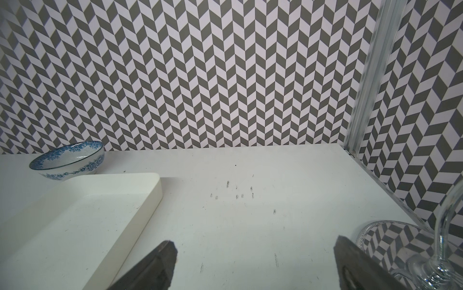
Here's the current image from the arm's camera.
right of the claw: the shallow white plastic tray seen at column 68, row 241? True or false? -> False.
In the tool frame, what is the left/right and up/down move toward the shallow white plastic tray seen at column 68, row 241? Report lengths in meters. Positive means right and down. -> -0.276, 0.142
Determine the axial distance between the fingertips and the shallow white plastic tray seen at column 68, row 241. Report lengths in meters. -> 0.103
